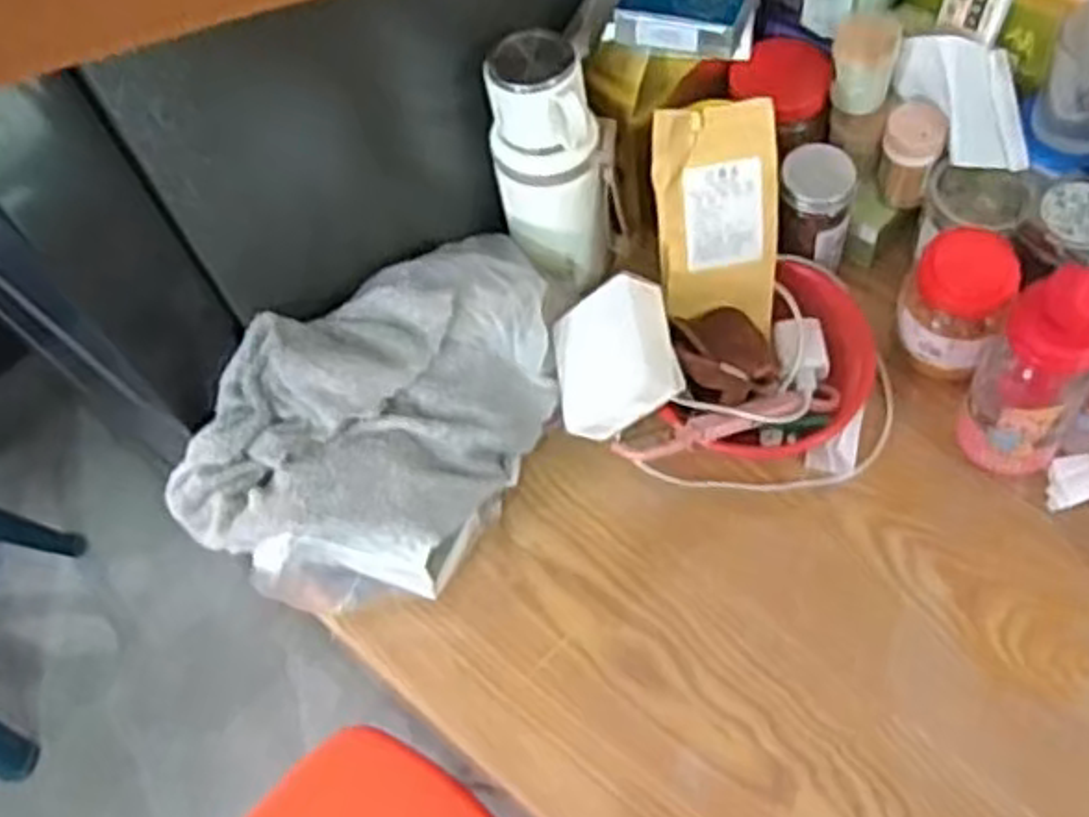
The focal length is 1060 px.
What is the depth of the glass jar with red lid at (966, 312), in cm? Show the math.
Opposite edges: (994, 232), (917, 369)
Actual span: about 12.2 cm
Span in pixels = sqrt((994 - 917)^2 + (369 - 232)^2) = 157 px
Depth = focal length * actual span / span in pixels = 1060 * 12.2 / 157 = 82.4 cm
